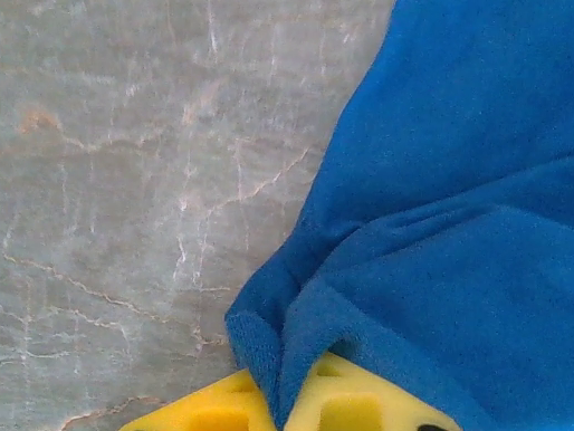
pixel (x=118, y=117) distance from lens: 196 mm.
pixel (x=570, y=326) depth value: 149 mm.
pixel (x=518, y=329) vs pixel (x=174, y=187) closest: Pixel (x=518, y=329).
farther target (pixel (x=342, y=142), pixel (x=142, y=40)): Pixel (x=142, y=40).
